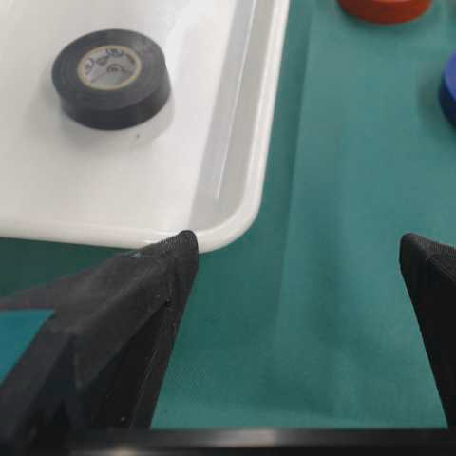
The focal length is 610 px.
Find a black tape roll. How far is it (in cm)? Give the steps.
Position in the image: (110, 76)
Endpoints: (58, 92), (165, 66)
Span in pixels = √((165 - 58)² + (92 - 66)²) = 110 px
Physical span ≈ 6.3 cm
Distance = focal length · physical span / span in pixels = 610 · 6.3 / 110 = 34.9 cm
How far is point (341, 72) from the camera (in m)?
0.397
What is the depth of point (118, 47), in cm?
36.7
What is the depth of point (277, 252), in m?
0.325
